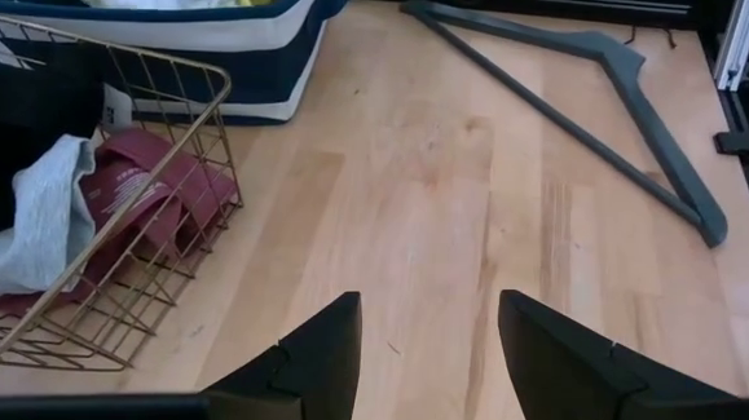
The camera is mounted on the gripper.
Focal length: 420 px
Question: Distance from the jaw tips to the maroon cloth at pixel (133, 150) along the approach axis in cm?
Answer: 21.5

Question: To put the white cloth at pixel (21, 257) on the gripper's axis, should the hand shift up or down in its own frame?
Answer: down

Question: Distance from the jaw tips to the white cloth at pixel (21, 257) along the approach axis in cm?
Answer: 13.6

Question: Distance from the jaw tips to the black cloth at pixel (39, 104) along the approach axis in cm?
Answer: 19.7

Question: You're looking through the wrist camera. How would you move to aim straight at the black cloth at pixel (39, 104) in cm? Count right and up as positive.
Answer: (-24.9, 4.1)

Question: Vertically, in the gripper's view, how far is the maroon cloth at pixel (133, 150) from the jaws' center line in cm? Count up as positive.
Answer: 0.6

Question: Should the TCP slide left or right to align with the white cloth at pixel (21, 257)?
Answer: left

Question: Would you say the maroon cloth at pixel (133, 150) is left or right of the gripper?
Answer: left

